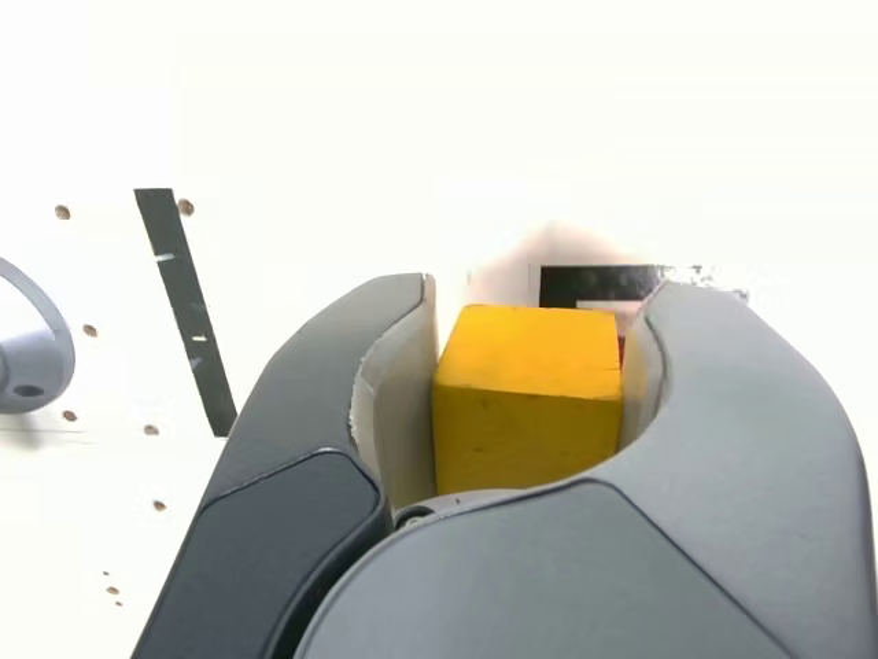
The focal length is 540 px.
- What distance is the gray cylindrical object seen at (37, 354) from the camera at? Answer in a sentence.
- The depth is 288 mm.
